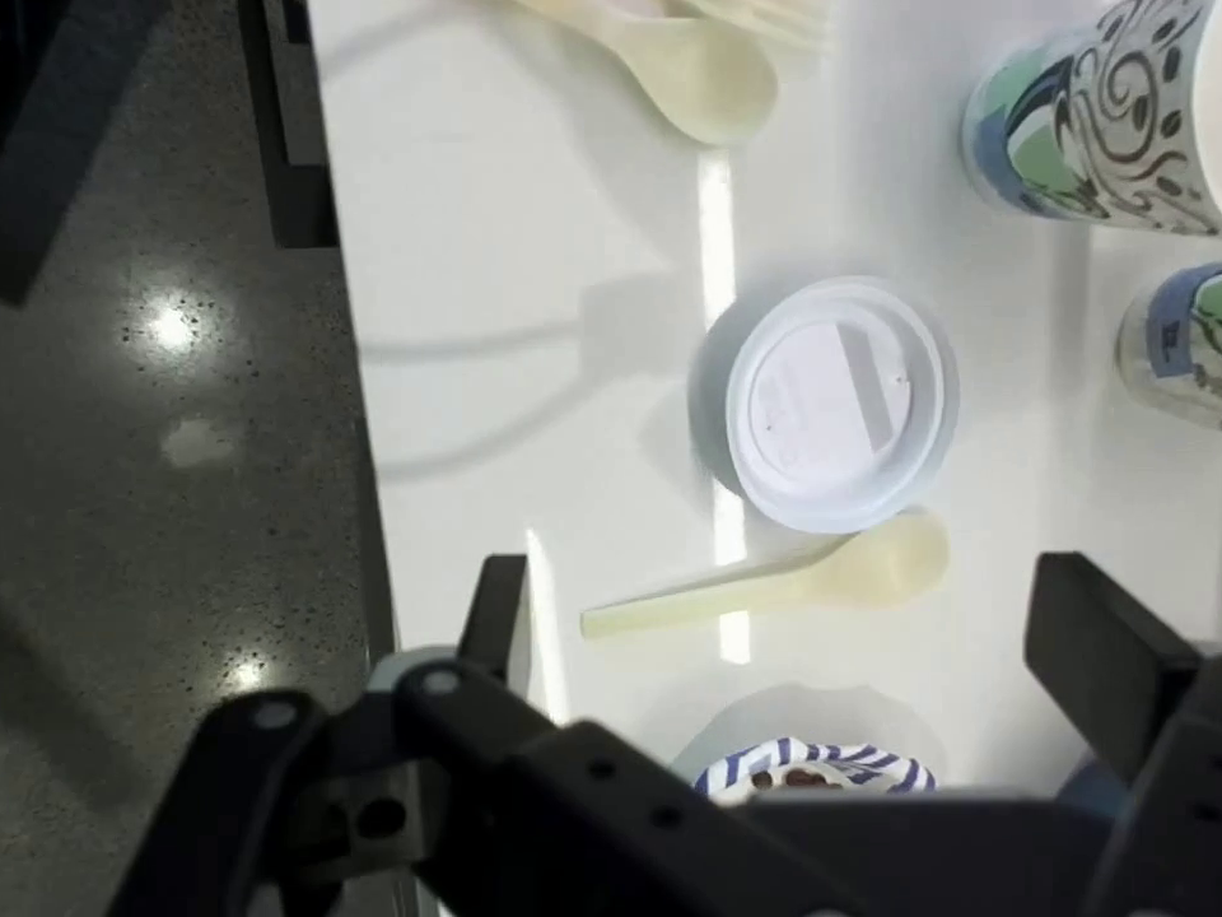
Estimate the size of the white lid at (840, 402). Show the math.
Actual span ≈ 9.6 cm
Opposite edges: (840, 277), (840, 534)
Span in the image = 534 - 277 = 257 px
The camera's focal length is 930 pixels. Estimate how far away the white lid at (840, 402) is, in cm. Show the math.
Distance from the camera = focal length · actual span / span in the image = 930 · 9.6 / 257 = 34.7 cm
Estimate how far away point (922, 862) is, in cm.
8.8
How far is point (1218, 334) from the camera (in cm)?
33.1
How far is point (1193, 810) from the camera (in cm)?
8.6
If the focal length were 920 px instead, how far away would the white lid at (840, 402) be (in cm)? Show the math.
Distance from the camera = focal length · actual span / span in the image = 920 · 9.6 / 257 = 34.4 cm
